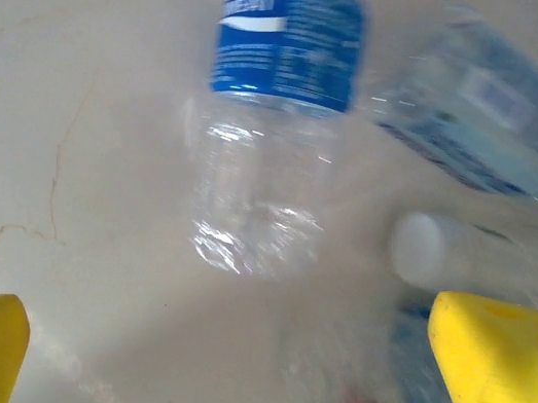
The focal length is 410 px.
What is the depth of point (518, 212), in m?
0.254
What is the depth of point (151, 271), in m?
0.214
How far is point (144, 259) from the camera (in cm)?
21.3
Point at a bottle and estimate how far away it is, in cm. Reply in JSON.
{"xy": [292, 23], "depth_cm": 15.3}
